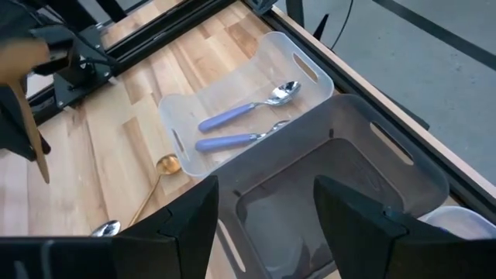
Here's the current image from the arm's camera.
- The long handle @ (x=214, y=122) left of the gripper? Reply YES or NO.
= YES
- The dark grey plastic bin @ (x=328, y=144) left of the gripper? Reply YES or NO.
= NO
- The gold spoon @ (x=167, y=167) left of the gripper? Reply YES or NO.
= YES
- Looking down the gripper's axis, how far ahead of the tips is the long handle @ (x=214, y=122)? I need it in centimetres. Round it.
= 28
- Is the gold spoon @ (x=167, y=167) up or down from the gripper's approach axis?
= down
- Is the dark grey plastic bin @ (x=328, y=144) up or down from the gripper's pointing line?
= down
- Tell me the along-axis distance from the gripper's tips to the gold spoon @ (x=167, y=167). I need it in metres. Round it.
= 0.25
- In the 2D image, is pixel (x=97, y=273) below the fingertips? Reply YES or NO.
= YES
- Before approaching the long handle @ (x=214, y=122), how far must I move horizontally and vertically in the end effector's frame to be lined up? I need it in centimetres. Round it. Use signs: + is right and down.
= (-6, 6)
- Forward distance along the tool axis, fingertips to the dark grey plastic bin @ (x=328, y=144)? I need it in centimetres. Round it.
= 21
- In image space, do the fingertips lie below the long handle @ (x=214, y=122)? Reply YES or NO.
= YES
